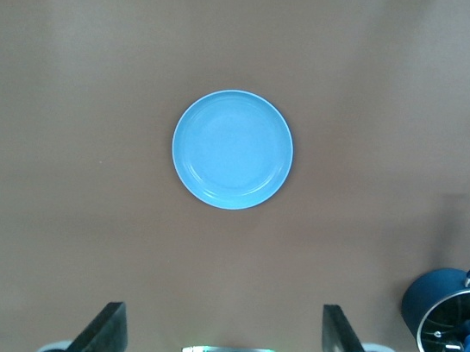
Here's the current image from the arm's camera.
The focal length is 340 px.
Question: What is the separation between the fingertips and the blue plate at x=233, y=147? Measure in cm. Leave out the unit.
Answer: 42.5

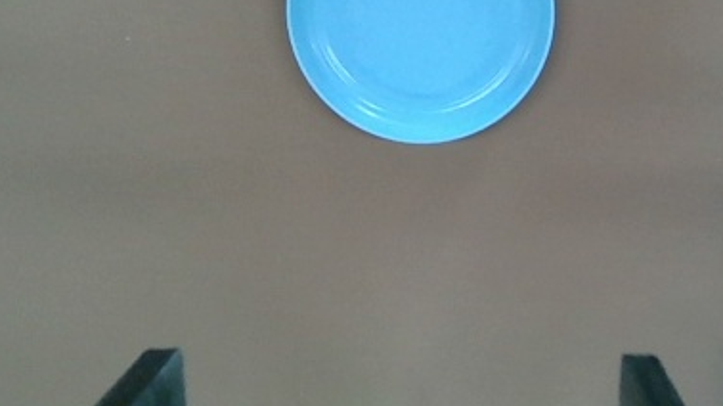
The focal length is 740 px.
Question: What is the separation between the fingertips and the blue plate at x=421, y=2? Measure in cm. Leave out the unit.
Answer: 42.6

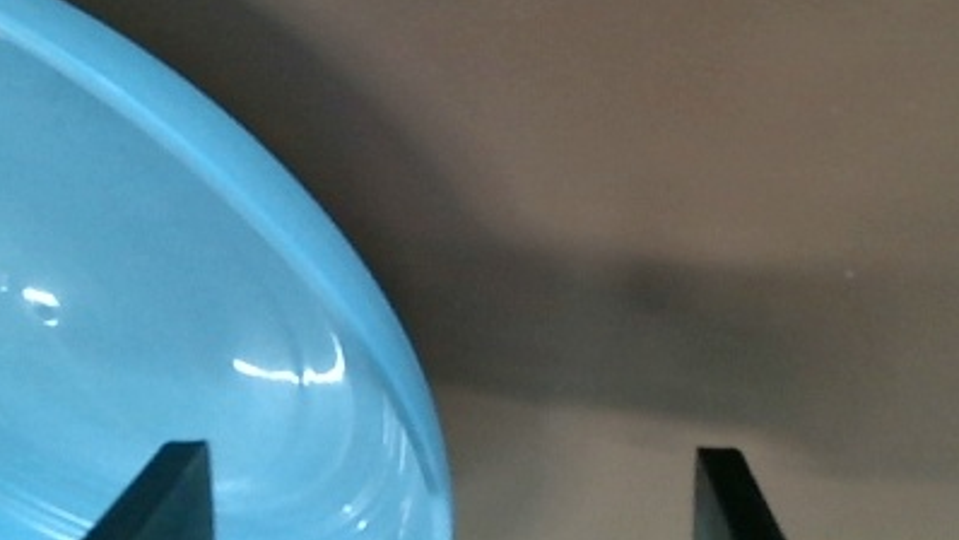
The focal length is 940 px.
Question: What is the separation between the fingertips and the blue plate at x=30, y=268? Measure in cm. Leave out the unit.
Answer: 9.6

